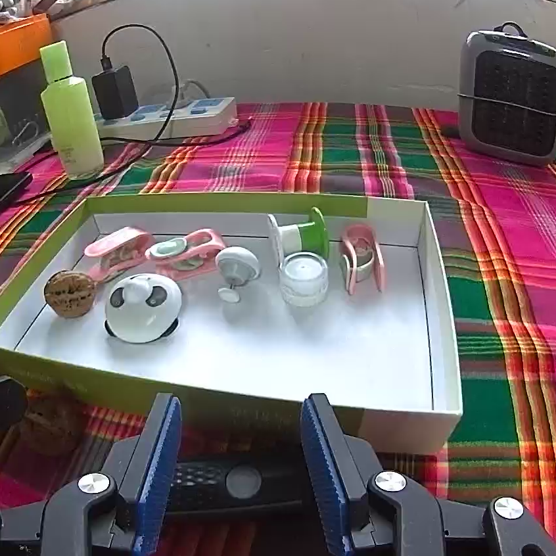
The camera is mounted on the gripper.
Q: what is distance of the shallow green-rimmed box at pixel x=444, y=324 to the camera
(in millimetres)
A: 167 mm.
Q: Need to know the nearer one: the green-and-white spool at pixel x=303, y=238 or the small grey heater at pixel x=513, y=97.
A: The green-and-white spool.
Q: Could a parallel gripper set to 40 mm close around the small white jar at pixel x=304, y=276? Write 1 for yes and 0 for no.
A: 1
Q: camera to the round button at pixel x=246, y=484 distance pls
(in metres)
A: 0.136 m.
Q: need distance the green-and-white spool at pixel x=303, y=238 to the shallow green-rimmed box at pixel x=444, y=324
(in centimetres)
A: 9.7 cm.
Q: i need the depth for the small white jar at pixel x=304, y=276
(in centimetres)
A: 21.5 cm.
